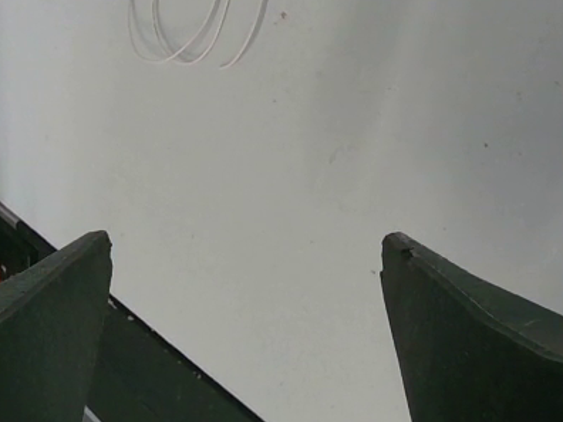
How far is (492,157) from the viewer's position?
0.806ft

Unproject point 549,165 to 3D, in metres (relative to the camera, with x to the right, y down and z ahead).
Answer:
(0.110, -0.019, 0.233)

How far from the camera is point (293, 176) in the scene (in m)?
0.313

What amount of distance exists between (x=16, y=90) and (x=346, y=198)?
0.344 meters

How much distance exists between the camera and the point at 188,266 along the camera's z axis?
1.257 ft

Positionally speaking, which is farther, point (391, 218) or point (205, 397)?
point (205, 397)

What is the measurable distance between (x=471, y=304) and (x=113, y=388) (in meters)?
0.433

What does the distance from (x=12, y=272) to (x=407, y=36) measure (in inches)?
17.48

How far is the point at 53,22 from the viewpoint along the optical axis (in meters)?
0.426

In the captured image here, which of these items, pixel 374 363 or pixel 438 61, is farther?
pixel 374 363

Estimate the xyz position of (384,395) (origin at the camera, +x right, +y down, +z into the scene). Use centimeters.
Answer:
(5.5, 9.8, 30.7)

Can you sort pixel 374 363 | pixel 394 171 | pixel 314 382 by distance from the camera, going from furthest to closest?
pixel 314 382 > pixel 374 363 > pixel 394 171

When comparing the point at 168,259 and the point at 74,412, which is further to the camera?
the point at 168,259

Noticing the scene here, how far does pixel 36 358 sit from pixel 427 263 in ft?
0.254

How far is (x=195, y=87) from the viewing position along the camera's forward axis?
0.345 metres

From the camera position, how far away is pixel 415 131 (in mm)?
265

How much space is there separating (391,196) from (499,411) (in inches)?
7.92

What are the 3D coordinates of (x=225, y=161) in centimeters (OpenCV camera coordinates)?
(-3.5, -3.1, 34.2)

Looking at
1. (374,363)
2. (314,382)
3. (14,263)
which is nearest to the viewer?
(374,363)

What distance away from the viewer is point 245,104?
0.323 m

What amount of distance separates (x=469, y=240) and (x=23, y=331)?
0.213 meters

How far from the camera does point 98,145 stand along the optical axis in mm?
419

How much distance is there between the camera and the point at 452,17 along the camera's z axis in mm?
243
